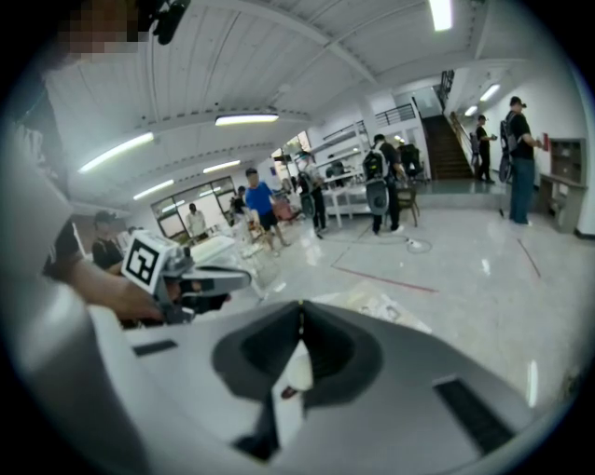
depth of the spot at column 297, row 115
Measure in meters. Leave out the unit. 2.770
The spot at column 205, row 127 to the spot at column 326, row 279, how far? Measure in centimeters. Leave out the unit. 354.0
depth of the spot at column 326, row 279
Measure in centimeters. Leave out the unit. 156.6
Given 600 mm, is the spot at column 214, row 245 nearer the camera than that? no
